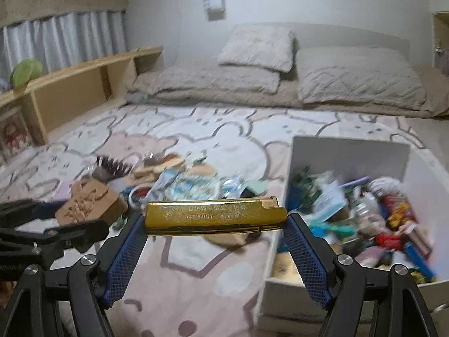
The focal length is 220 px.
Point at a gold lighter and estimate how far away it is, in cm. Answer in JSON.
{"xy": [246, 214], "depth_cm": 11.5}
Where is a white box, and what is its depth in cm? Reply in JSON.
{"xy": [285, 307], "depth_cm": 15.5}
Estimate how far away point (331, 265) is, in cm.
7.0
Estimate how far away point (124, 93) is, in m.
1.30
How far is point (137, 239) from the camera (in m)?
0.10
